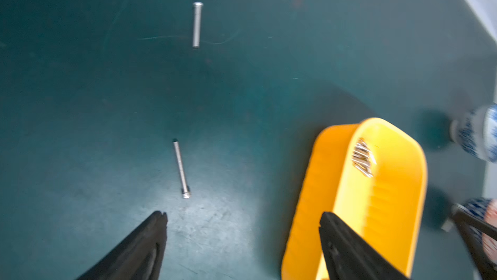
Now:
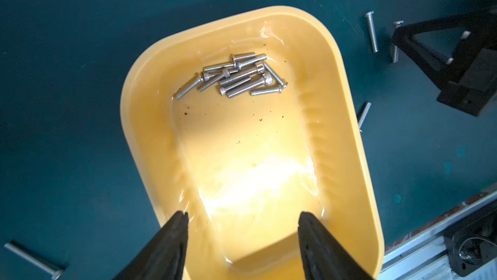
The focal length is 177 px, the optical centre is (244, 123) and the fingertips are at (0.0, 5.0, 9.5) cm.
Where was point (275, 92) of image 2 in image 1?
[363, 174]
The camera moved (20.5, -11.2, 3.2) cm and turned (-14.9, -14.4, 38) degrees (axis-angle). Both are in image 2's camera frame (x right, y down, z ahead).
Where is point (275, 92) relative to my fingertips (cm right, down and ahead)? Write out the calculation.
Same point in image 1: (363, 174)
Lens distortion: small
Corrected for the turn = (363, 174) rotated by (14.9, 14.4, -38) degrees = (436, 13)
Parallax in x = 436 − 275 = 161 px
Pixels from centre = 436 − 244 = 192 px
Depth = (focal length × move right − pixels from centre × move ahead) ÷ parallax = (177 × 20.5 − 192 × 3.2) ÷ 161 = (3628.5 − 614.4) ÷ 161 = 3014.1 ÷ 161 = 18.7 cm
Right of the camera ≈ 3.4 cm
Down from the camera ≈ -3.0 cm
From the fingertips = (right, down, depth) − fingertips = (3.4, -3.0, 18.7) − (0.0, 5.0, 9.5) = (3.4, -8.0, 9.2) cm
If I closed now, would that point be between the fingertips? no
